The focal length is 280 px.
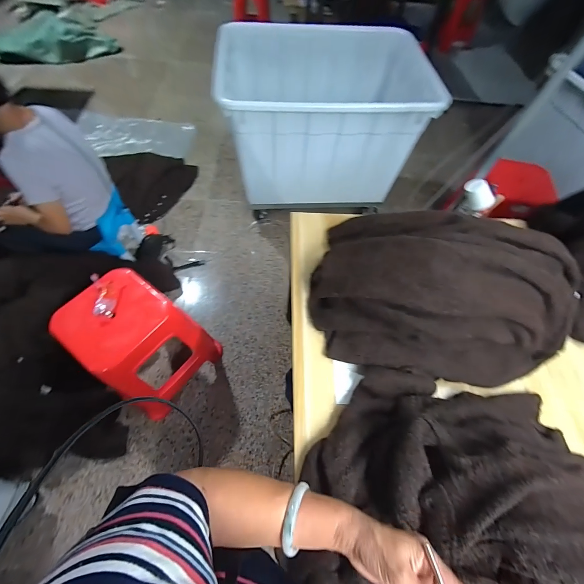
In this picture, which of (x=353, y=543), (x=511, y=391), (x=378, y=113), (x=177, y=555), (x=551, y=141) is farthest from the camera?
(x=551, y=141)

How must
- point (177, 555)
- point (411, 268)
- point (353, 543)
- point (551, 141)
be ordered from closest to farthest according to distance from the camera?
point (177, 555) < point (353, 543) < point (411, 268) < point (551, 141)

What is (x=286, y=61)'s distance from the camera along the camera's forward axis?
1.612 metres

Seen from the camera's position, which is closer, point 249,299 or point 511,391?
point 511,391

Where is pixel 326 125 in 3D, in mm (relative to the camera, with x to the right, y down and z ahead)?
(149, -710, 1192)

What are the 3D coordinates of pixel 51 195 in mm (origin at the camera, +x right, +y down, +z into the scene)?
(-881, -354, 1022)

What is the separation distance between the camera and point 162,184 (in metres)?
1.775

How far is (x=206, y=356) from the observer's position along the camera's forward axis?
1275 millimetres

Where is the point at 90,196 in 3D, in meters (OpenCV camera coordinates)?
(-0.835, -0.394, 1.154)

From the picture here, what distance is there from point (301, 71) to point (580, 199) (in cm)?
153.8

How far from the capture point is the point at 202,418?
48.11 inches

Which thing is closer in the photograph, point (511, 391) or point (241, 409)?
point (511, 391)

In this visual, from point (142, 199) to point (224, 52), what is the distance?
930 mm

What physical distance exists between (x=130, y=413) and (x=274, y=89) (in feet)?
6.302

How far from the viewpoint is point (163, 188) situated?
1.783 metres

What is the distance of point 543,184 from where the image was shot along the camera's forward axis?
1.245 meters

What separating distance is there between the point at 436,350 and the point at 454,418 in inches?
5.11

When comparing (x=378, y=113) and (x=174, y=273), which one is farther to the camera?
(x=174, y=273)

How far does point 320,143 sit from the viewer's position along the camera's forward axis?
127.0 cm

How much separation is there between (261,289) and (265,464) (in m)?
0.822

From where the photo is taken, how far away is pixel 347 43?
1538 mm

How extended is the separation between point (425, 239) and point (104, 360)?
0.973 metres

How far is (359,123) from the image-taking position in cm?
121.3
